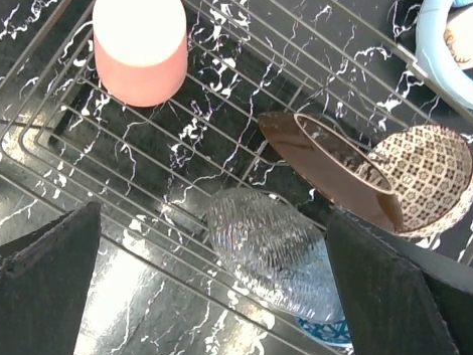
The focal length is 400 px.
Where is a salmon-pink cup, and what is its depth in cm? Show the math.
Position in the image: (141, 38)
Endpoints: (94, 45), (187, 36)
Size in pixels = √((187 − 94)² + (45 − 36)²) = 93 px
Real size ≈ 6.2 cm
Depth = focal length × real size / size in pixels = 400 × 6.2 / 93 = 26.7 cm
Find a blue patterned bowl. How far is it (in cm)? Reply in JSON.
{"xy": [331, 332], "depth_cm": 33.5}
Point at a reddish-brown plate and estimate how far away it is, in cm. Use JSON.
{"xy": [326, 170], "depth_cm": 29.8}
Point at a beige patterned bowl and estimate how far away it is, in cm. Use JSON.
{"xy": [427, 174], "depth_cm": 40.5}
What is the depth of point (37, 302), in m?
0.097
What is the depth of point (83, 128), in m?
0.399
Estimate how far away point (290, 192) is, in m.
0.438
